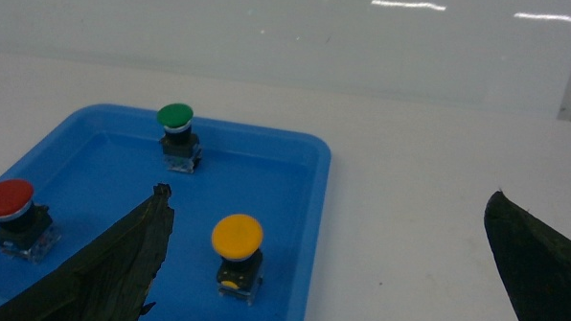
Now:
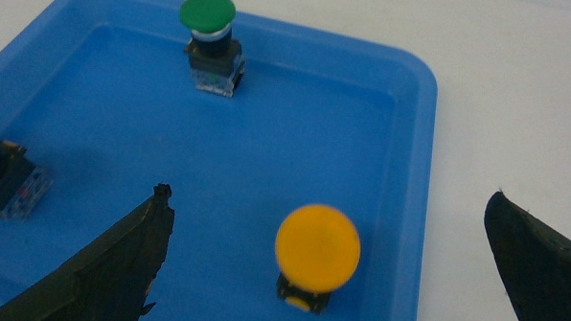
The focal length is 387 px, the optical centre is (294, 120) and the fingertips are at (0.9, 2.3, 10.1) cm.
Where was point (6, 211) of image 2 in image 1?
[29, 252]
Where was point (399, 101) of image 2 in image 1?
[309, 168]
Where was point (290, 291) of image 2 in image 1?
[224, 276]
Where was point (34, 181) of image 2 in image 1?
[49, 233]
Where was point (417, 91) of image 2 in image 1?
[317, 159]
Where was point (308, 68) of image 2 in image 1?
[247, 152]
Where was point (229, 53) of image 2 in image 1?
[190, 141]
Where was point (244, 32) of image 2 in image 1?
[202, 130]
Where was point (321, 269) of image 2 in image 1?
[238, 245]
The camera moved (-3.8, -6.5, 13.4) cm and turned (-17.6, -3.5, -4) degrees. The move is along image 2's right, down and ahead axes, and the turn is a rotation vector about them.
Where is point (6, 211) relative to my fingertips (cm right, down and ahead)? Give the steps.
Same point in image 1: (29, 252)
Lens distortion: small
Corrected for the turn = (29, 252) rotated by (17.6, 3.5, 4) degrees = (70, 110)
Parallax in y = 110 - 211 = -101 px
Pixels from centre = 110 - 120 = -10 px
Depth = (focal length * move down - pixels from centre * move ahead) / parallax = (387 * (-6.5) - (-10) * 13.4) / (-101) = (-2515.5 - (-134)) / (-101) = -2381.5 / (-101) = 23.6 cm
Right of the camera: about -17.7 cm
Down from the camera: about 5.6 cm
From the fingertips = (right, down, depth) - fingertips = (-17.7, 5.6, 23.6) - (0.9, 2.3, 10.1) = (-18.6, 3.3, 13.5) cm
Is that point where the fingertips would close? no
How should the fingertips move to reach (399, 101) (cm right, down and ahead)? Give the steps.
Same point in image 1: (309, 168)
Lens distortion: small
Corrected for the turn = (309, 168) rotated by (17.6, 3.5, 4) degrees = (334, 50)
Parallax in x = 334 - 399 = -65 px
Pixels from centre = 334 - 294 = 40 px
Depth = (focal length * move right - pixels from centre * move ahead) / parallax = (387 * (-3.8) - 40 * 13.4) / (-65) = (-1470.6 - 536) / (-65) = -2006.6 / (-65) = 30.9 cm
Right of the camera = (x - centre x) * depth / focal length = (399 - 294) * 30.9 / 387 = 8.4 cm
Down from the camera = (y - centre y) * depth / focal length = (101 - 120) * 30.9 / 387 = -1.5 cm
From the fingertips = (right, down, depth) - fingertips = (8.4, -1.5, 30.9) - (0.9, 2.3, 10.1) = (7.5, -3.8, 20.8) cm
Is that point where the fingertips would close? no
